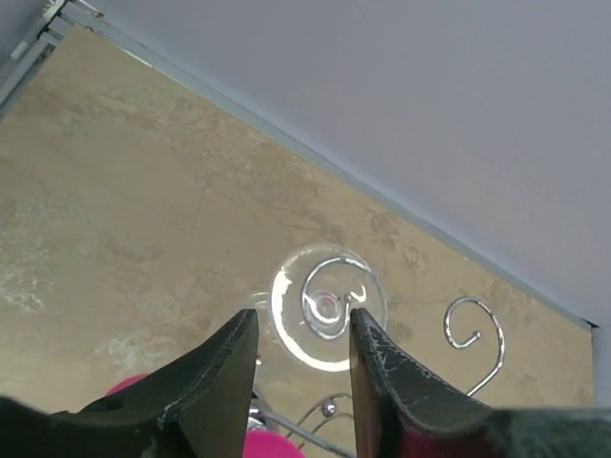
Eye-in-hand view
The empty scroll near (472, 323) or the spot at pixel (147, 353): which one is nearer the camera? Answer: It looks like the spot at pixel (147, 353) is nearer.
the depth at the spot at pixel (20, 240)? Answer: Somewhere near 471mm.
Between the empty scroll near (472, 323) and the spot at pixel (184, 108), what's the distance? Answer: ~578mm
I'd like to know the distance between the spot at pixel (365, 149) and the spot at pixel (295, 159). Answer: About 108mm, straight-line.
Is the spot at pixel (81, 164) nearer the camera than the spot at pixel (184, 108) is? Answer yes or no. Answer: Yes
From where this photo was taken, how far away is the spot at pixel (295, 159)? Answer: 682mm.
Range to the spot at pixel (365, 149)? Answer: Roughly 691mm.
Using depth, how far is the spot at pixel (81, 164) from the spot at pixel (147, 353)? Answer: Roughly 225mm.
